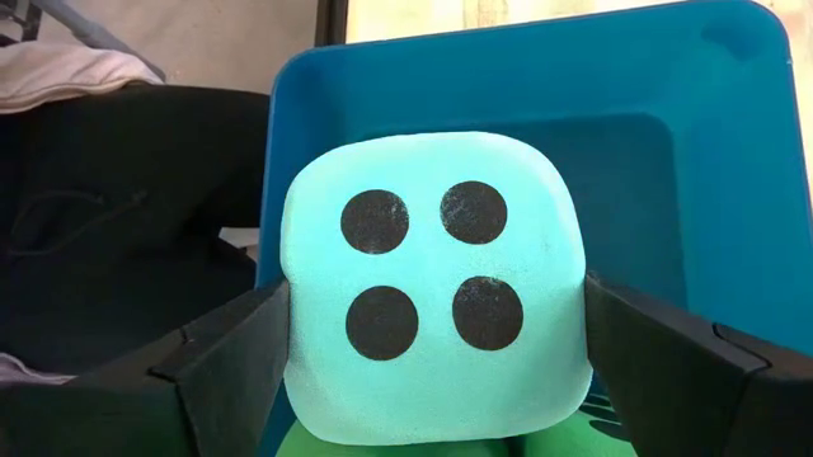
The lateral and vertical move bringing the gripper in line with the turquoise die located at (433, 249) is 0.1in left and 0.6in up.
